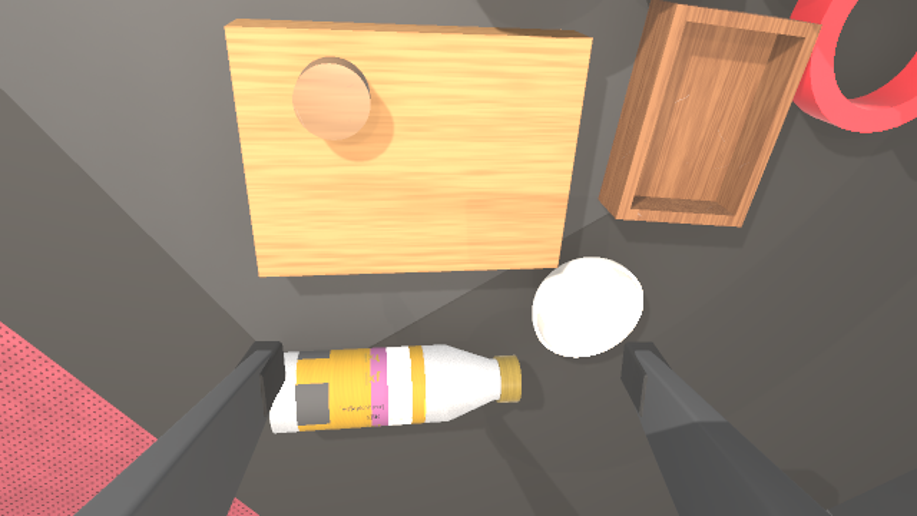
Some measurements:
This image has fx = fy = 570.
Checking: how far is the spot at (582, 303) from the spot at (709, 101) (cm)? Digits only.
14.3
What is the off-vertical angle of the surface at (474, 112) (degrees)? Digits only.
90
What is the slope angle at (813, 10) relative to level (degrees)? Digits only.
90
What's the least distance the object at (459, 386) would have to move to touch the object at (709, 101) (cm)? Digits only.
11.0
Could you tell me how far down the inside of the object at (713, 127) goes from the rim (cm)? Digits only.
2.1
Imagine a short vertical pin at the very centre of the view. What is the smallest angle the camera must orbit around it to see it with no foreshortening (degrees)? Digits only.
60
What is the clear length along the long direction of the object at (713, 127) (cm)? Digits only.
9.8
